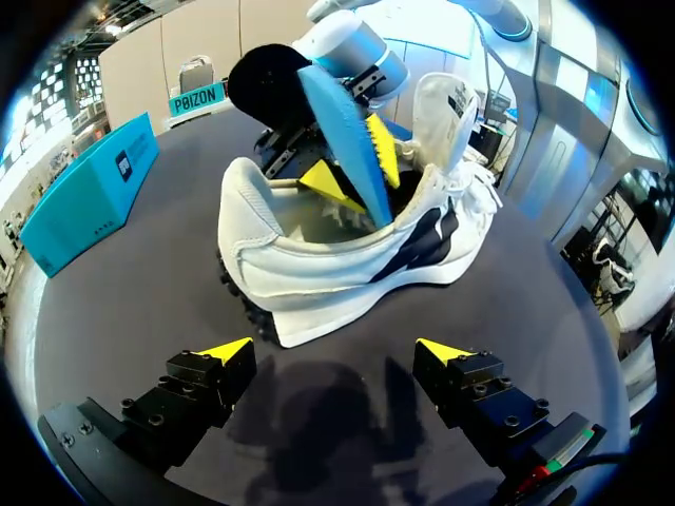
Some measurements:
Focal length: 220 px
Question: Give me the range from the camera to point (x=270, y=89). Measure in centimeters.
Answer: 13 centimeters

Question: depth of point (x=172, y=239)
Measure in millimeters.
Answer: 223 millimeters

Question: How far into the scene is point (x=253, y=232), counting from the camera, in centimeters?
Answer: 9 centimeters

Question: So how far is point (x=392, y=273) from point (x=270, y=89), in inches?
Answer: 7 inches

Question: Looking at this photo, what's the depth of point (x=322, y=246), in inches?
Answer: 4 inches

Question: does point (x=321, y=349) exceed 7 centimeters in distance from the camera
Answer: Yes

